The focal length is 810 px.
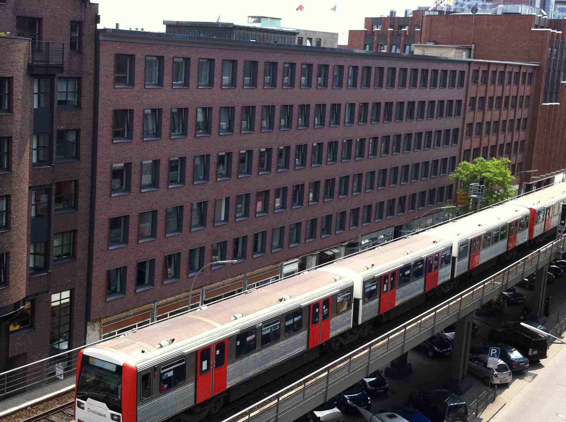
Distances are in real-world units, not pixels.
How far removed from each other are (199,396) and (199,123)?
2517 cm

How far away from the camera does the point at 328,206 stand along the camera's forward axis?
64578 millimetres

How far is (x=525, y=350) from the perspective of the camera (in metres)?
53.0

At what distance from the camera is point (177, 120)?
49.4 meters

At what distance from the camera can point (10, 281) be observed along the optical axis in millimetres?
38230

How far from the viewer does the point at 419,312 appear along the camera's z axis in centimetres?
4675

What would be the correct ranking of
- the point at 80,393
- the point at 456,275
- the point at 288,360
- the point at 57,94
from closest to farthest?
the point at 80,393 → the point at 288,360 → the point at 57,94 → the point at 456,275

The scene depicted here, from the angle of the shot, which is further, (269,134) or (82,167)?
(269,134)

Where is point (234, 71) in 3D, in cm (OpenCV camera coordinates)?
(-319, -917, 5279)

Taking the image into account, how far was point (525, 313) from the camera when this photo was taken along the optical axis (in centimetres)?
6267

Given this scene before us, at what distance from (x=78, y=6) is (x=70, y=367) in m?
18.8

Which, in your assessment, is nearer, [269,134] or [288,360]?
[288,360]

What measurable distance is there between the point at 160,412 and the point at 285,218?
33.3 meters

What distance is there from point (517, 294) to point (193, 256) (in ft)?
95.9

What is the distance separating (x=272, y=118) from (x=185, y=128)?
356 inches

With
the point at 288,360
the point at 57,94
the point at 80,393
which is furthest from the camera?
the point at 57,94

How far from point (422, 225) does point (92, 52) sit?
141 feet

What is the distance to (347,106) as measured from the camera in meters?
65.0

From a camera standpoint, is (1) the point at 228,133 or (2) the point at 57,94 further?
(1) the point at 228,133

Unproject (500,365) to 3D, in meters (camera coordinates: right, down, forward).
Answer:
(13.08, 9.28, 48.79)

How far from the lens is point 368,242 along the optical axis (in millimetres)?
70203

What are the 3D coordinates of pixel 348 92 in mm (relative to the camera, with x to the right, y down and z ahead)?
(5260, -9567, 64814)

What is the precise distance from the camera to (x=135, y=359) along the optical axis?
26.3 meters
